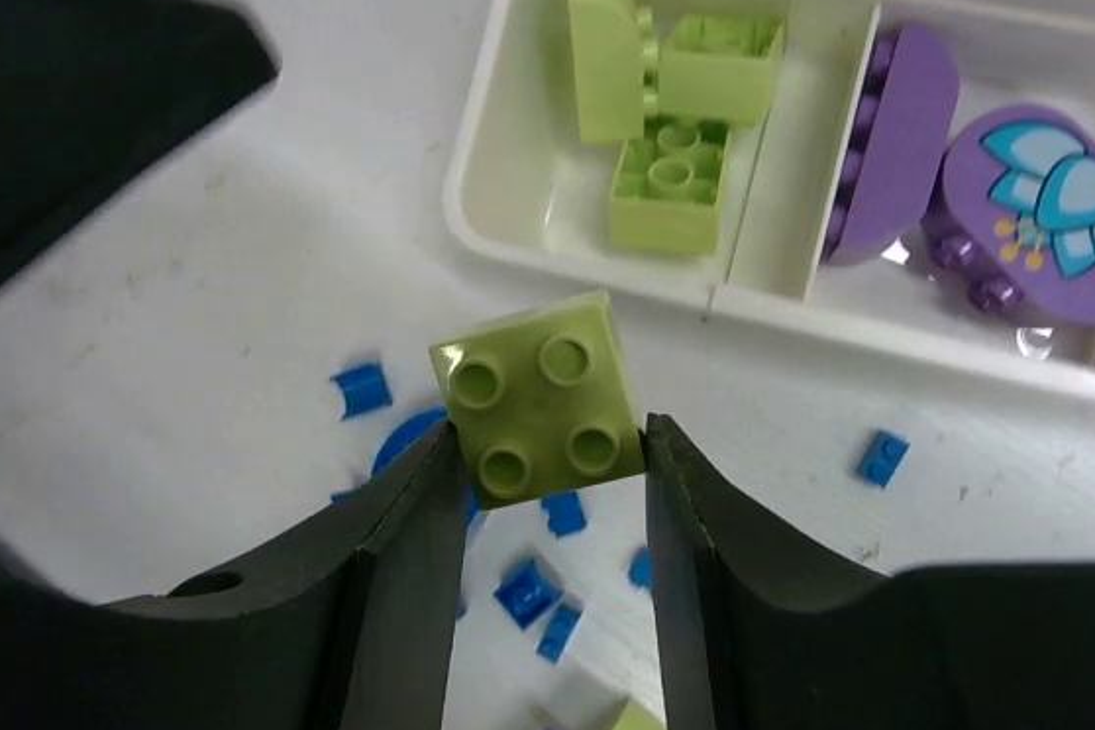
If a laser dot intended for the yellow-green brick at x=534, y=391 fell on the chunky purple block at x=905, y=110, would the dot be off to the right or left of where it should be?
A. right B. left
A
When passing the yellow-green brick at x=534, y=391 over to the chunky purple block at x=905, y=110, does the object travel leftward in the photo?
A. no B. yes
A
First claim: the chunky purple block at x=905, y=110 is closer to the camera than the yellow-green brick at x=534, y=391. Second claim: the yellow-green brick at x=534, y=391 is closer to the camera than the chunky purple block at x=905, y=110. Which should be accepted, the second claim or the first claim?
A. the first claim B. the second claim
B
